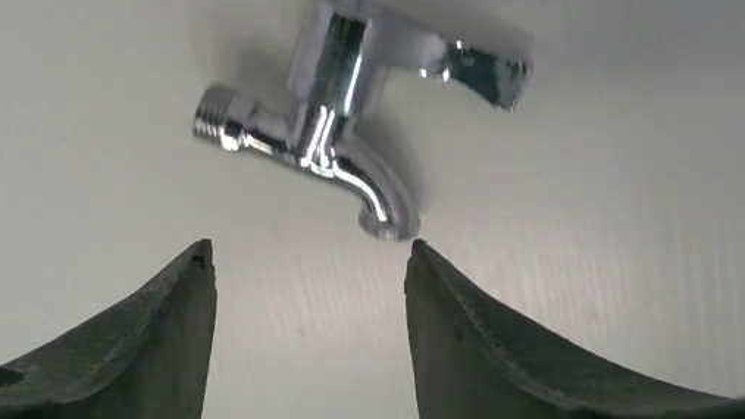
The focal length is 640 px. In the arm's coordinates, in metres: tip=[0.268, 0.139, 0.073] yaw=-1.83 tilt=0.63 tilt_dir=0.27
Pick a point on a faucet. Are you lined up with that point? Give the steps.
Faucet: pixel (357, 43)
Going straight down, the gripper lands at: (370, 183)
Offset right in the image ≈ -0.003 m
Offset up in the image ≈ 0.044 m
Image right, in the arm's axes = (cos(yaw), sin(yaw)) = (cos(-1.83), sin(-1.83)) = (-0.256, -0.967)
Image up, in the arm's axes = (-sin(yaw), cos(yaw)) = (0.967, -0.256)
Move = offset right × image right + offset up × image up = -0.003 × (-0.256, -0.967) + 0.044 × (0.967, -0.256) = (0.043, -0.008) m
New position = tip + move = (0.268, 0.139) + (0.043, -0.008) = (0.311, 0.131) m
Length of the move = √(0.043² + (-0.008)²) = 0.044 m
Lined up (within 0.02 m)? 0.044 ≥ 0.02, so no
